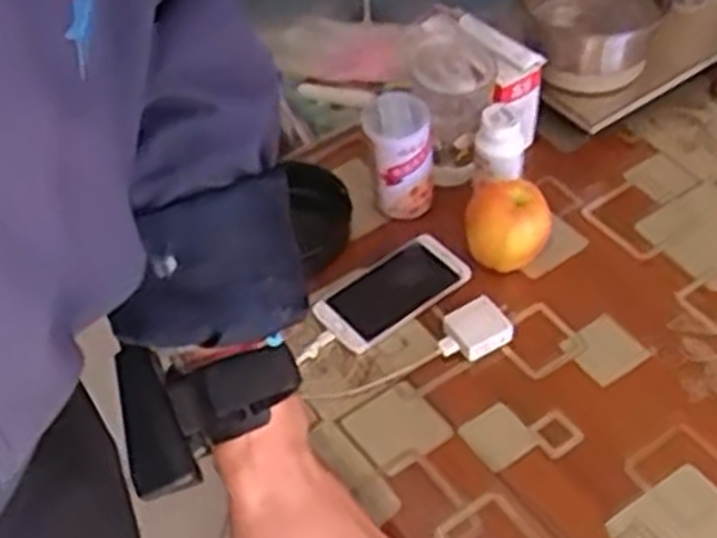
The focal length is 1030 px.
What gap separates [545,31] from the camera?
110.7cm

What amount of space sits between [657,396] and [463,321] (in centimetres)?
18.4

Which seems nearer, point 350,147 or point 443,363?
point 443,363

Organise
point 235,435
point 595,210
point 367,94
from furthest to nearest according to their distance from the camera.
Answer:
point 367,94 > point 595,210 > point 235,435

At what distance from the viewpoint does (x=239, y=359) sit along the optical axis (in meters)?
0.449

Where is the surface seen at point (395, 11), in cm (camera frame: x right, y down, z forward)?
(5.7, -39.7, 158.7)

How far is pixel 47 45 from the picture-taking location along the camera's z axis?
0.841ft

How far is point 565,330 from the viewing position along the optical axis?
0.960m

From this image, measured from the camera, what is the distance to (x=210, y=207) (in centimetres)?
44.7

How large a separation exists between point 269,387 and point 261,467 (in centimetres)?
3.6

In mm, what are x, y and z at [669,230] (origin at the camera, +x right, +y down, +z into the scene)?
(313, -39, 1040)

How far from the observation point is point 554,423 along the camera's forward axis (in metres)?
0.904

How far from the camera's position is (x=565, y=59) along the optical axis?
1100mm

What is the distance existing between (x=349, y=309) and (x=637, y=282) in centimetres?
27.8

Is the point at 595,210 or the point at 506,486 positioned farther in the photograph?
the point at 595,210

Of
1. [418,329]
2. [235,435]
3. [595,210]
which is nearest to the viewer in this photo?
[235,435]

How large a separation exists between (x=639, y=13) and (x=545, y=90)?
131 millimetres

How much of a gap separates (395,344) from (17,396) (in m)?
0.672

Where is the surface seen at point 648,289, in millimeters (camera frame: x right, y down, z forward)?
(278, 19, 995)

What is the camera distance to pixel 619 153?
1.117 meters

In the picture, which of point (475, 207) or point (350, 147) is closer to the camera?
point (475, 207)

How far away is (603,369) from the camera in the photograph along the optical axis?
933 millimetres

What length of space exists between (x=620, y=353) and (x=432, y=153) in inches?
11.05
